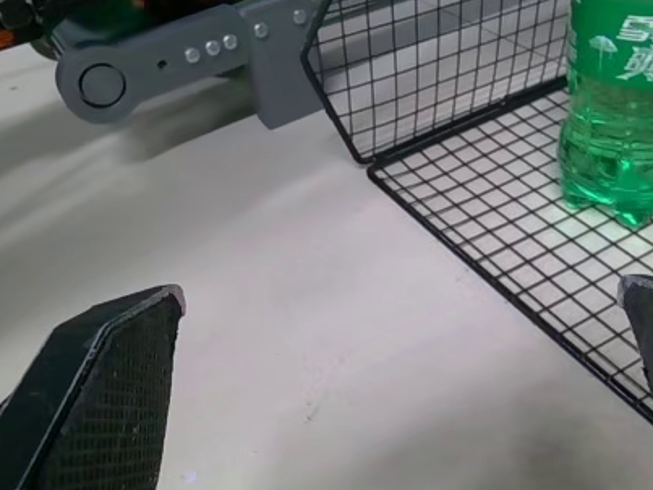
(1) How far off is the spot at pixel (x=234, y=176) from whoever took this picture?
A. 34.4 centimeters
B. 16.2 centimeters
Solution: A. 34.4 centimeters
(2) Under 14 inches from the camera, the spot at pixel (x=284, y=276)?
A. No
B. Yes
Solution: B. Yes
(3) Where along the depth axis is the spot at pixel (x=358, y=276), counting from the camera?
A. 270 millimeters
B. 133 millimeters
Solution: A. 270 millimeters
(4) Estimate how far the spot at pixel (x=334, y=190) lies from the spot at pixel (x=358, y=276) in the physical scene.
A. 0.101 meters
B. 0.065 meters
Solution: B. 0.065 meters
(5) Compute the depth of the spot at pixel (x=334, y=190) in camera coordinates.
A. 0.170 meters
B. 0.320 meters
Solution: B. 0.320 meters
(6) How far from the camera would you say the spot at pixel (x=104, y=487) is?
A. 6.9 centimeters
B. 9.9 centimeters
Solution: A. 6.9 centimeters
